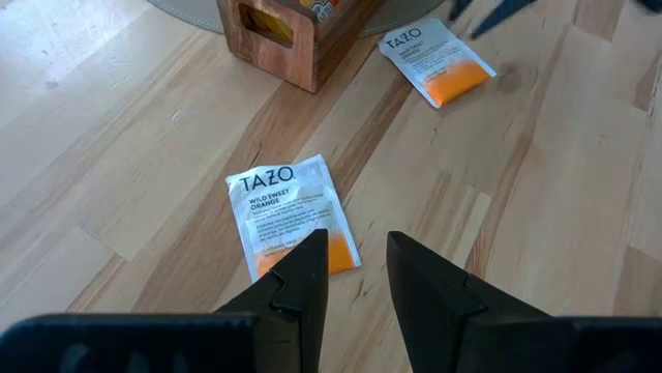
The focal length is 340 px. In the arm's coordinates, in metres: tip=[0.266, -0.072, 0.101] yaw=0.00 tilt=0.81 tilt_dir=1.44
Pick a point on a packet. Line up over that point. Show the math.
Packet: pixel (283, 197)
Where the gripper would land: (327, 295)
Gap right in the image ≈ -0.030 m
Gap up in the image ≈ 0.060 m
Image right, in the arm's axes = (cos(yaw), sin(yaw)) = (cos(0.00), sin(0.00)) = (1.000, 0.000)
Image up, in the arm's axes = (-sin(yaw), cos(yaw)) = (0.000, 1.000)
Move = gap right × image right + gap up × image up = -0.030 × (1.000, 0.000) + 0.060 × (0.000, 1.000) = (-0.030, 0.060) m
New position = tip + move = (0.266, -0.072) + (-0.030, 0.060) = (0.236, -0.012) m
Length of the move = √((-0.030)² + 0.060²) = 0.067 m
Lined up before moving (within 0.02 m)? 0.067 ≥ 0.02, so no
